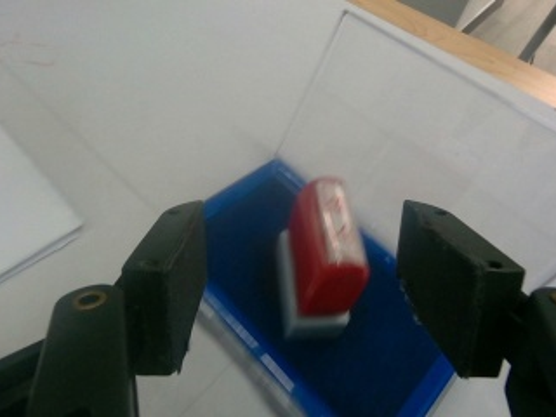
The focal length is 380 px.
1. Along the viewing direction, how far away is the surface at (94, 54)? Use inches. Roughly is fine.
approximately 11 inches
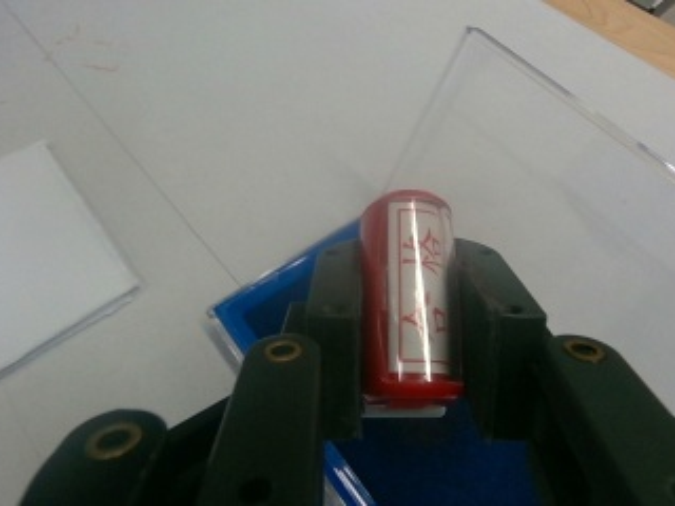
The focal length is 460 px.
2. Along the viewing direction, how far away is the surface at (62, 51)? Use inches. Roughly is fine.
approximately 11 inches
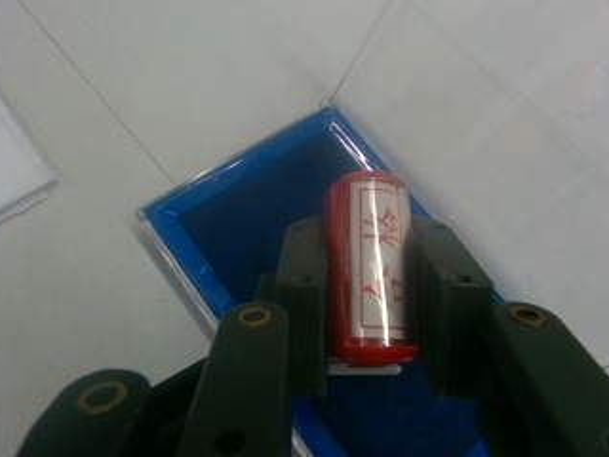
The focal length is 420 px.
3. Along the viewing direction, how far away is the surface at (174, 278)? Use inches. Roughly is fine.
approximately 6 inches
